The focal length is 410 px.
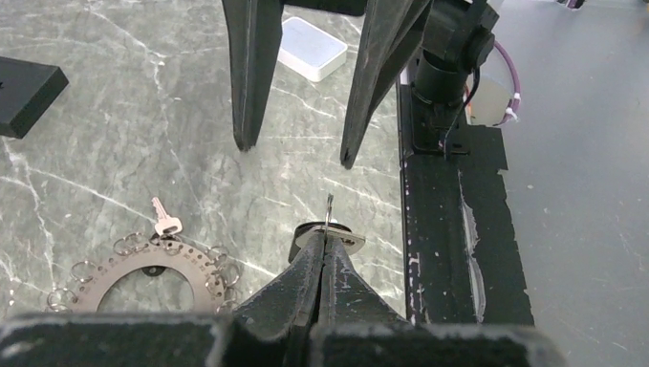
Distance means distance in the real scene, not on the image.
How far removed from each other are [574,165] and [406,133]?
8.09 inches

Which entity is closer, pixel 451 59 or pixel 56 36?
pixel 451 59

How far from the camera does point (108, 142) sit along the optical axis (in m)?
0.490

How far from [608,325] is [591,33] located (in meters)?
0.478

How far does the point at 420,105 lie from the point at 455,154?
78 mm

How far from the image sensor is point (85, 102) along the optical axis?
0.525 metres

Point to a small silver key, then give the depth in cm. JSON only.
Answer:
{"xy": [166, 221], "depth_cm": 42.8}

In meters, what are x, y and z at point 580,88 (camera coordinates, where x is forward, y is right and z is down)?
(0.558, 0.358, -0.133)

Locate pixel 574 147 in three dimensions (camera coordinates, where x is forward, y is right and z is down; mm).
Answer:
(496, 311, -44)

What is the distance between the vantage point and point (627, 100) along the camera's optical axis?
0.548m

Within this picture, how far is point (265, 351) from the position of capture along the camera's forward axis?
1.65 inches

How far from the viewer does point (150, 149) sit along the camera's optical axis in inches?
19.08

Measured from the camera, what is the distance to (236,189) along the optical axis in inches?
17.94

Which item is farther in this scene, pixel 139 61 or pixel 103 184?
pixel 139 61

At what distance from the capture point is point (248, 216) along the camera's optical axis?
1.431 ft

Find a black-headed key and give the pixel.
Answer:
[349,240]

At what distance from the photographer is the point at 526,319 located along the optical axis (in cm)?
37.2

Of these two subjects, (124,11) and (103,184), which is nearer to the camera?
(103,184)

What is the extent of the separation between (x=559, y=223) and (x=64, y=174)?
0.544m
